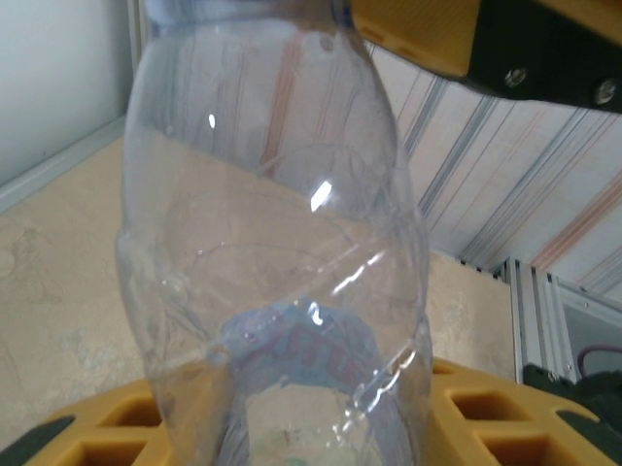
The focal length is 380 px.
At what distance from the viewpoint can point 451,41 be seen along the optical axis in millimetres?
88

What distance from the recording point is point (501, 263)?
686 millimetres

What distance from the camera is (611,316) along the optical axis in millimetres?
628

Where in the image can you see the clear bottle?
(262, 194)

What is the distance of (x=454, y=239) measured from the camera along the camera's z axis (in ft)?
2.266

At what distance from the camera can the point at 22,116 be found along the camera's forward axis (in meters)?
0.561

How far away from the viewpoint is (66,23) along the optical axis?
56.5 cm

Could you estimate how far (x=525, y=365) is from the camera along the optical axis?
510mm

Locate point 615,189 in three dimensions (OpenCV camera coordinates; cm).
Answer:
(44.8, -5.9, 54.4)

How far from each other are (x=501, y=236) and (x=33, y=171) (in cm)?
75.7

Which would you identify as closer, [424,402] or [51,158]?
[424,402]

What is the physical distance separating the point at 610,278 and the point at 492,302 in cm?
22.8

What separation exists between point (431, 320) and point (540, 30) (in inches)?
19.52

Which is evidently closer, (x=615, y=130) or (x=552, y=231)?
(x=615, y=130)

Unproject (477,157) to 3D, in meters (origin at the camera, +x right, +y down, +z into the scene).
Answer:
(0.265, -0.113, 0.585)

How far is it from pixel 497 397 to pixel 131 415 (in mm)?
68

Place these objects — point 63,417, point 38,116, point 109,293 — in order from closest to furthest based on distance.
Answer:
point 63,417, point 109,293, point 38,116

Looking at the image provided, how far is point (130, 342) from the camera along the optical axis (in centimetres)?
41.5
